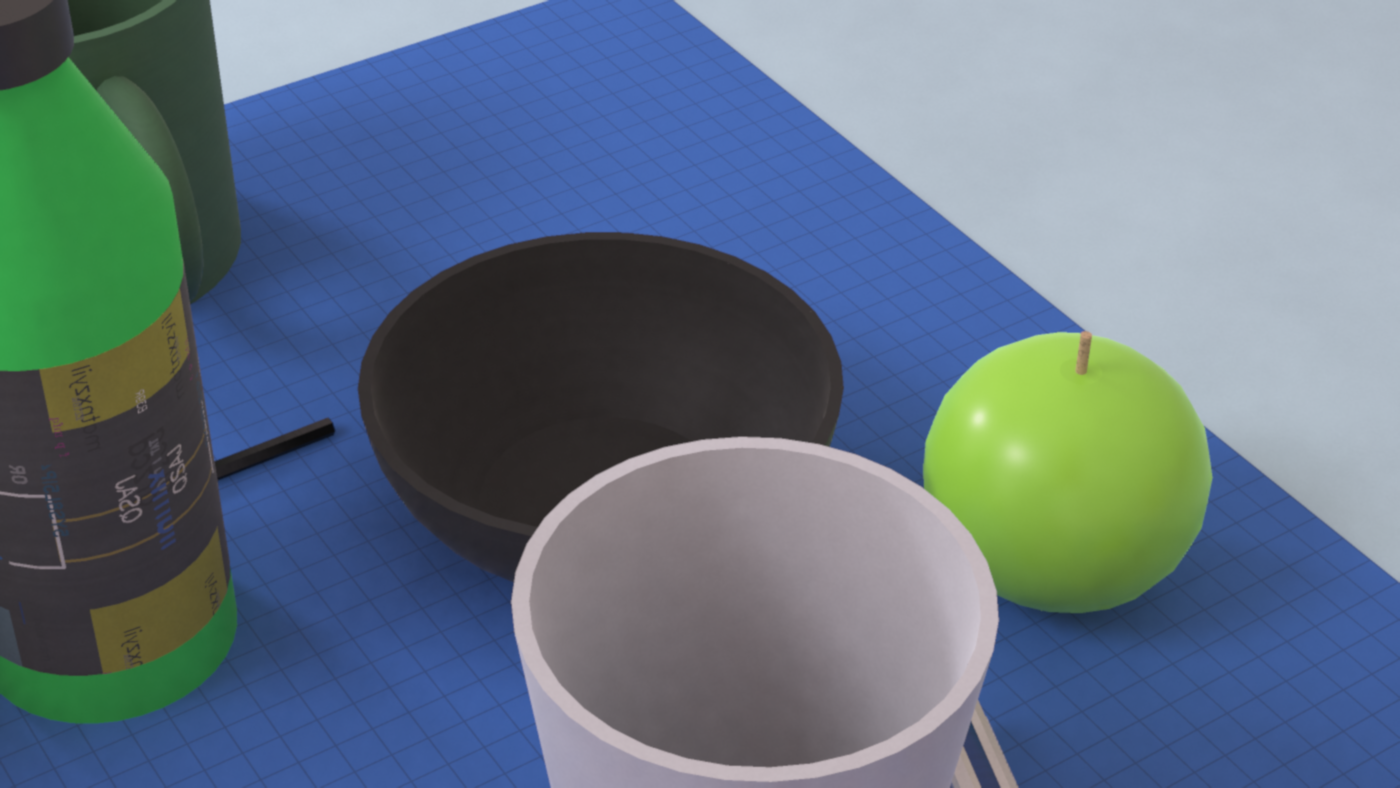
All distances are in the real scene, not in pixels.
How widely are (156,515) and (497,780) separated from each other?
0.09 m

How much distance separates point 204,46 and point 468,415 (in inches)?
4.63

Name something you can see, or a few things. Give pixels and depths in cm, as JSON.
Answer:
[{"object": "bowl", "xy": [580, 376], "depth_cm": 59.8}]

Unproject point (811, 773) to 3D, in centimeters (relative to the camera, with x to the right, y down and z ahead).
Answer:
(1.8, 6.0, 38.4)

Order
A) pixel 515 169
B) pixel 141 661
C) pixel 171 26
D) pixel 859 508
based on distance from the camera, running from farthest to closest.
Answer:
pixel 515 169 > pixel 171 26 > pixel 141 661 > pixel 859 508

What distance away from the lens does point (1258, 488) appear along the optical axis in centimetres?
58.7

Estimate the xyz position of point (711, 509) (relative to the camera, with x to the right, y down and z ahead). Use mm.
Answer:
(2, 22, 450)

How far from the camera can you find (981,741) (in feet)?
1.64

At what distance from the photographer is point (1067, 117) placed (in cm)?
71.3

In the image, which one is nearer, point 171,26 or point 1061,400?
point 1061,400

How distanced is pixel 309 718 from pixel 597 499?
123 millimetres

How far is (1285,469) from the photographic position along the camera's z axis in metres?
0.59

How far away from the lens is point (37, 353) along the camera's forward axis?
45.8cm

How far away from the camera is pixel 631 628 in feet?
1.50

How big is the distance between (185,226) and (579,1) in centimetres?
21.9

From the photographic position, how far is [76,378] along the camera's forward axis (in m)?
0.46

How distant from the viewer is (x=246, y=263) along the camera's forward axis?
0.65 meters

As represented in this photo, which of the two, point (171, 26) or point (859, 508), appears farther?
point (171, 26)
